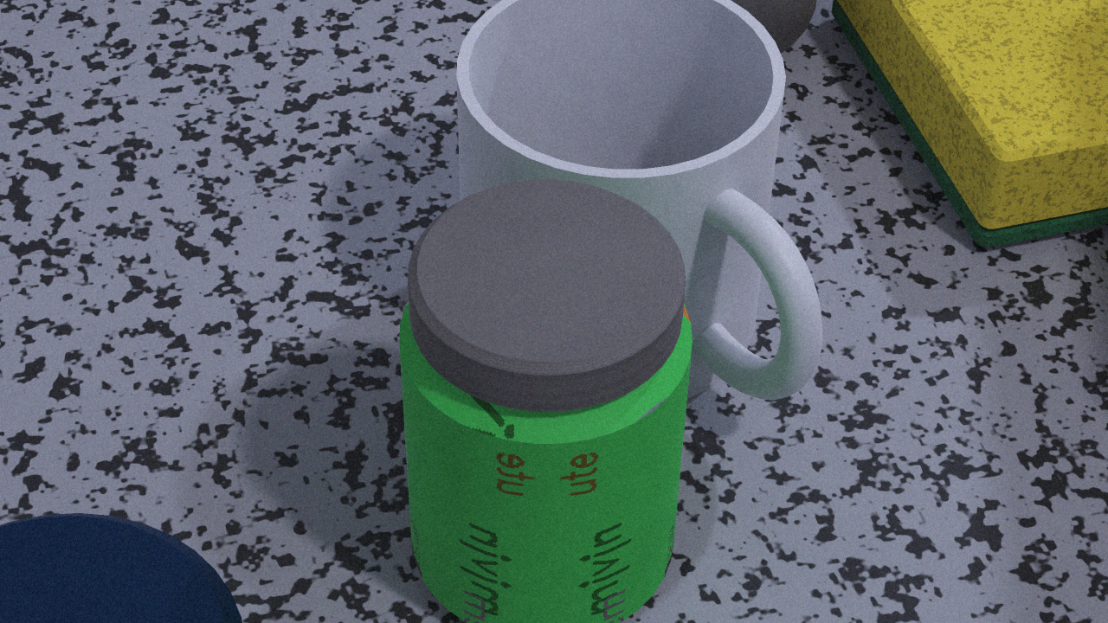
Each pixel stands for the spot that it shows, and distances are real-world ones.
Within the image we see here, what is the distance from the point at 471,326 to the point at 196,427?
0.133 metres

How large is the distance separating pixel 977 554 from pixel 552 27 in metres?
0.172

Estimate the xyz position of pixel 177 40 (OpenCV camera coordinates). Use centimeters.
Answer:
(-11.8, -8.5, 61.6)

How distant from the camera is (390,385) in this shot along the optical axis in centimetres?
51.5

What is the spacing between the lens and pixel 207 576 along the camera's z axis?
429 mm

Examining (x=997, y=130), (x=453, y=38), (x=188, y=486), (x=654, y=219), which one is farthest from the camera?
(x=453, y=38)

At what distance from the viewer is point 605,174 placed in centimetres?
45.2

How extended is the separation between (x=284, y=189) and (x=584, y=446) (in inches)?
7.65

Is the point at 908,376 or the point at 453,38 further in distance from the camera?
the point at 453,38

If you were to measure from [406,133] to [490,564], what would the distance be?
0.189 metres

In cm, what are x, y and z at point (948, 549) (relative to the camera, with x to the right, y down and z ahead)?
(9.6, 5.8, 48.0)

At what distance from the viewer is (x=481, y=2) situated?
2.072ft

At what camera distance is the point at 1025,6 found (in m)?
0.572

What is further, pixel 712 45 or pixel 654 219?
pixel 712 45

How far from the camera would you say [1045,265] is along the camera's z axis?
21.66 inches

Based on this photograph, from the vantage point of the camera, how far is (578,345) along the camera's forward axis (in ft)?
1.292

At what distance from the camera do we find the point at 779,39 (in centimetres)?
59.0

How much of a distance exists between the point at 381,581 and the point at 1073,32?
256 mm

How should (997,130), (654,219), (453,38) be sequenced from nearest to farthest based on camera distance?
(654,219), (997,130), (453,38)

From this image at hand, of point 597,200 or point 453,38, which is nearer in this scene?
point 597,200

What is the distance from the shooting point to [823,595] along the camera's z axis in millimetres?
470

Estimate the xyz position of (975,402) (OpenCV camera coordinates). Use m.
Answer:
(0.110, 0.024, 0.514)

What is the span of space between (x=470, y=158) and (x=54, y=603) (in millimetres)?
144
